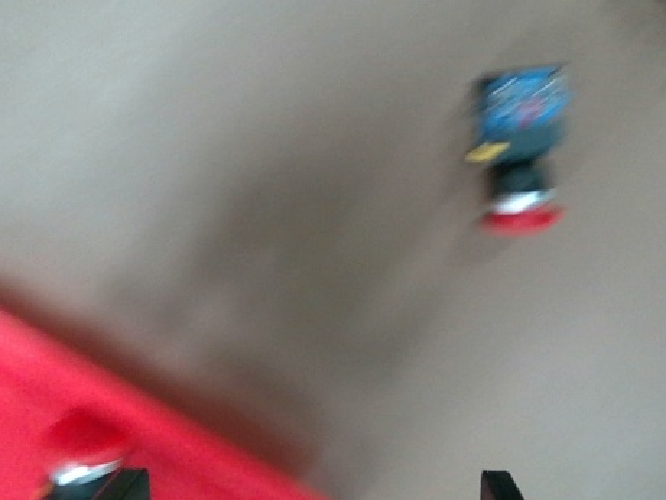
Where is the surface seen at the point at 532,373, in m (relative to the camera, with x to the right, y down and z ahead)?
(0.124, 0.077, 0.340)

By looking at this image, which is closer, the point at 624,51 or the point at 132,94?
the point at 132,94

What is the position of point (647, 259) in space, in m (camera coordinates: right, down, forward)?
(0.194, 0.006, 0.336)

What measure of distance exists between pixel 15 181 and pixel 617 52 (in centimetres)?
30.3

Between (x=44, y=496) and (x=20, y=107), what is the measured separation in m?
0.182

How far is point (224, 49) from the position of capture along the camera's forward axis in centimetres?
25.2

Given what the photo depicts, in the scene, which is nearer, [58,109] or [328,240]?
[58,109]

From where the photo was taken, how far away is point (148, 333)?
27.9 cm

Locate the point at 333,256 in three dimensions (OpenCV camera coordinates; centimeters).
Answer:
(0.0, 0.4, 29.1)

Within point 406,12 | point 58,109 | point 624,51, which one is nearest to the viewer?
point 58,109

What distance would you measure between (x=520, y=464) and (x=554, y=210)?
17.0cm

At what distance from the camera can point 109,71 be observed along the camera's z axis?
9.64 inches

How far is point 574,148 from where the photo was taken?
11.99 inches

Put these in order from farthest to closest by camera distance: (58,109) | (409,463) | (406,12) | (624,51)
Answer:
(409,463)
(624,51)
(406,12)
(58,109)

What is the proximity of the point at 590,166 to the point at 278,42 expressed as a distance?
0.183 m

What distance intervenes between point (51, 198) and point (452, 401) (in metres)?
0.241

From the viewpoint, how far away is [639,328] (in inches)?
13.74

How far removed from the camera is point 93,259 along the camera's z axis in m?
0.264

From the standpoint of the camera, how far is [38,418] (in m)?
0.277

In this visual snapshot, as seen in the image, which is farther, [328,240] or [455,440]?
[455,440]

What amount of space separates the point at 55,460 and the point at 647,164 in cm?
34.9

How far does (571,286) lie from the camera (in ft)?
1.079

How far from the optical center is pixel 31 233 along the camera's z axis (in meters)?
0.255
